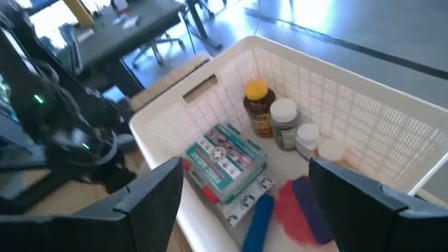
For the fingers to line up with the yellow cap near (255, 86), the hand should shift 0.05 m right.
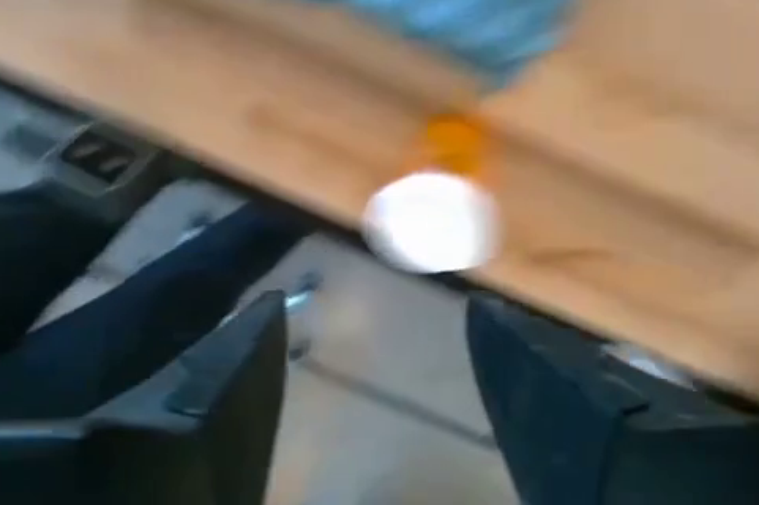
For the fingers to line up with the white cap near (429, 221), the hand should shift 0.03 m right.
